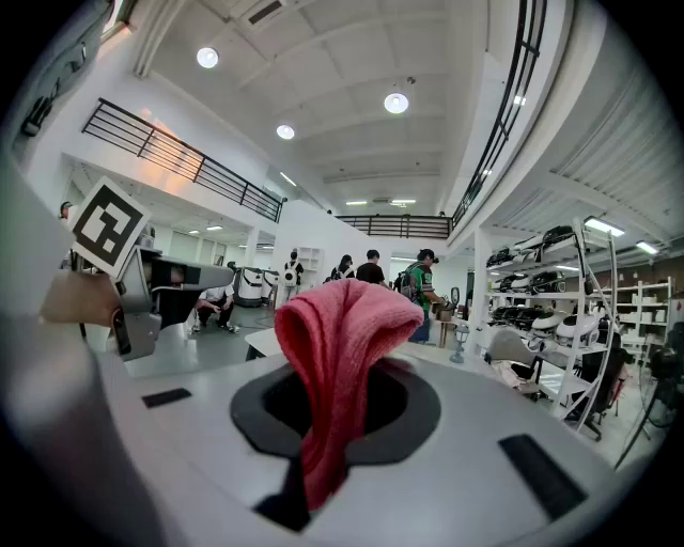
The surface at <251, 347> appears at a camera distance of 0.65 meters.
Checking the surface at <369, 153> against the surface at <353, 319>, the farther from the camera turns out to be the surface at <369, 153>.
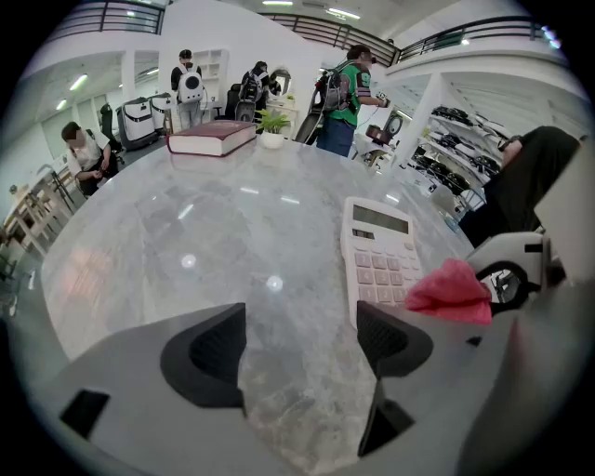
The surface at <310, 296> appears at a camera distance of 0.12 meters.
Checking the surface at <185, 251> against the surface at <321, 179>, the farther from the camera turns out to be the surface at <321, 179>.
